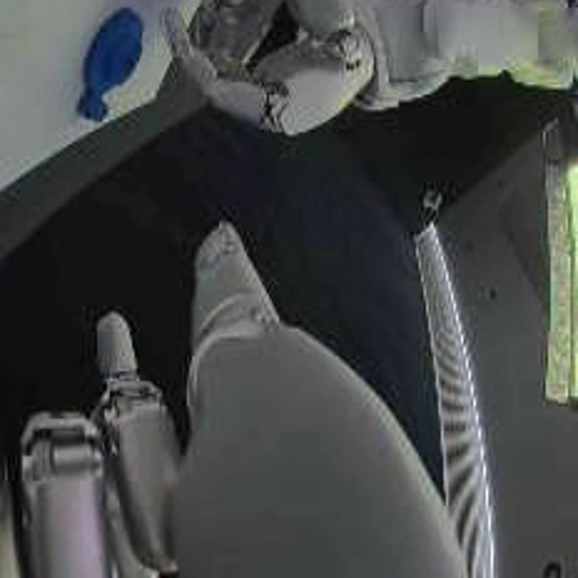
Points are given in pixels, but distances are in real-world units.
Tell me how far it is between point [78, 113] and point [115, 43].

6.3 cm

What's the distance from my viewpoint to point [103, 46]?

21.0 cm

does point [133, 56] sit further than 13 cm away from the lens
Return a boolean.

true

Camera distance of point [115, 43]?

22.0 cm

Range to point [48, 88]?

18.7 cm

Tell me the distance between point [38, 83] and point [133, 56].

9.2 cm

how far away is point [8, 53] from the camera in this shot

13.1 cm

